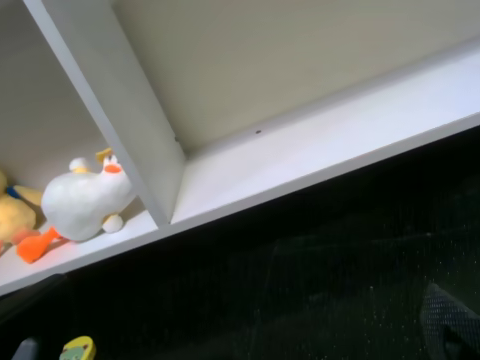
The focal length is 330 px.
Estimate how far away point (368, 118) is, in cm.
36.0
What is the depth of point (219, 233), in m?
0.436
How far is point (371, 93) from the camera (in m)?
0.421
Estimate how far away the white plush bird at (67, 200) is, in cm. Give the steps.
Actual size ≈ 7.4 cm
Edge pixels: (59, 176), (82, 240)
Size in pixels = √((82 - 59)² + (240 - 176)²) = 68 px
Depth = focal length × actual size / size in pixels = 330 × 7.4 / 68 = 35.9 cm
